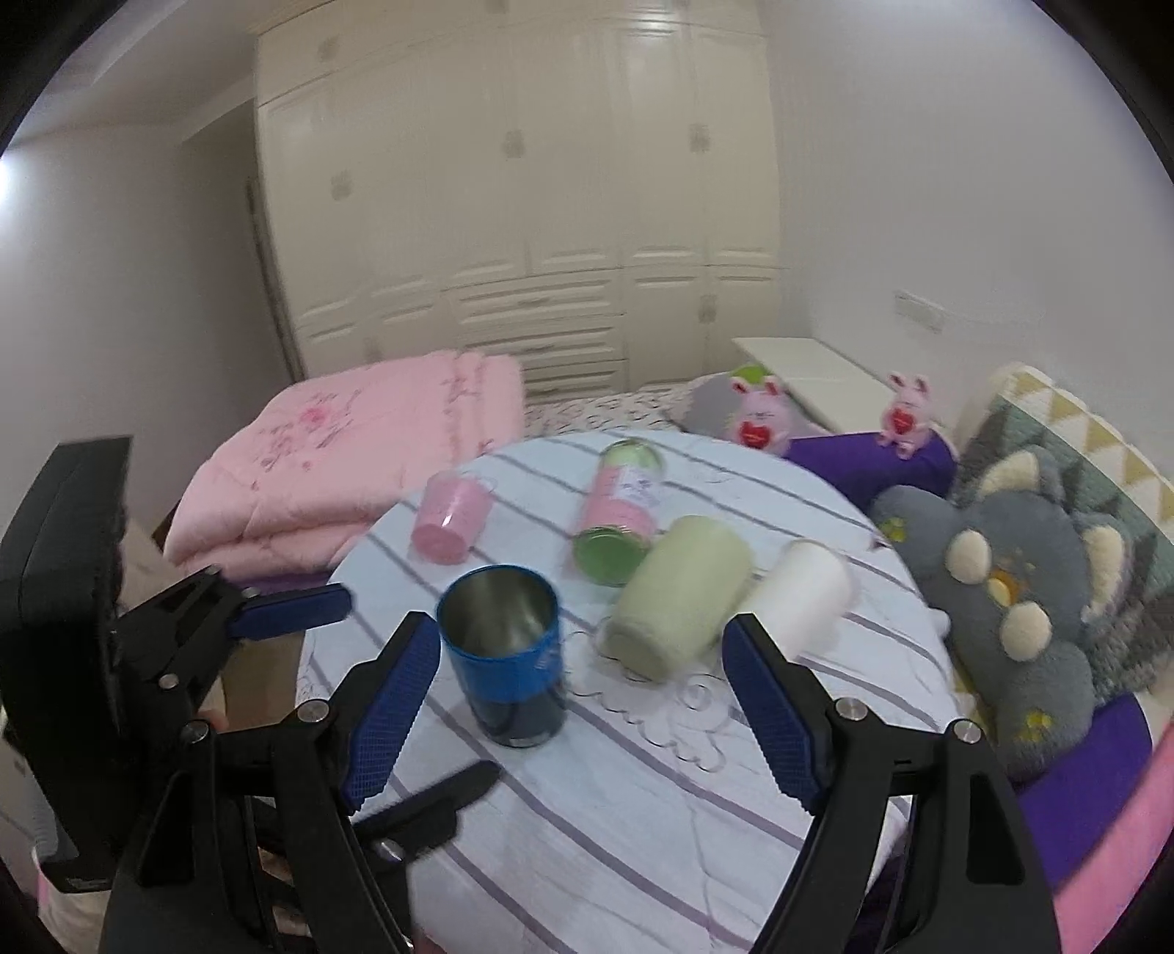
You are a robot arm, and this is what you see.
Suppose the white paper cup near (800, 601) gets carried past the pink cup near (454, 508) to its far side. Would it go right or left across the image?
left
Which way should I push the pink cup near (454, 508) to get it farther from the white paper cup near (800, 601): right or left, from the camera's view?
left
If depth keying removed only the more distant of the pink cup near (454, 508) and the white paper cup near (800, 601), would the white paper cup near (800, 601) disappear from the picture?
no
If the gripper always grabs whichever remaining object is closest to the camera, would it grab the pink cup near (454, 508) later than the white paper cup near (800, 601)?
yes
